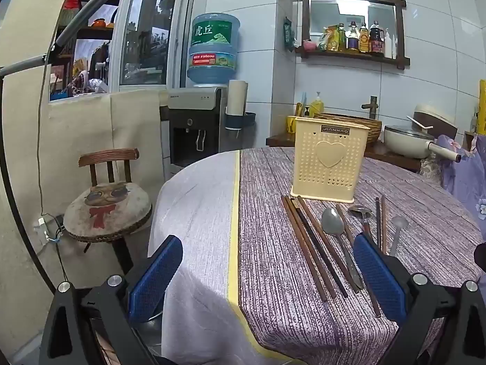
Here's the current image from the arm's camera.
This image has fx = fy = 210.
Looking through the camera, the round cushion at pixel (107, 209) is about 19.3 in away.
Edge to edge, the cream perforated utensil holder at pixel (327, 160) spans 5.1 in.
